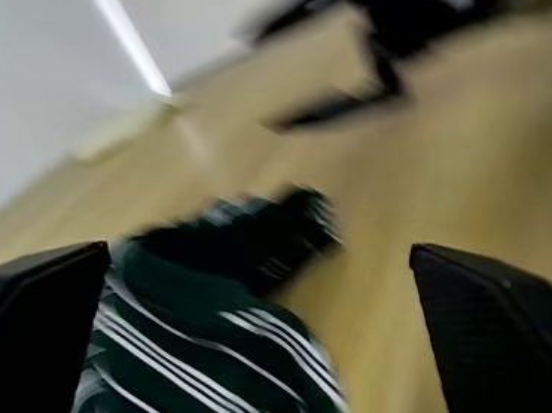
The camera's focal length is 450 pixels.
lens-to-spot at (61,55) distance (cm): 83.8
Euclidean the spot at (5,14)–the spot at (92,55) (cm): 17.1
depth margin the spot at (30,143) over the spot at (423,260) (cm): 68.4
the spot at (92,55) distance from viewpoint (cm): 89.3
real distance the spot at (423,260) to the spot at (470,285) (cm): 1.9
the spot at (470,285) distance from lens (cm): 7.7
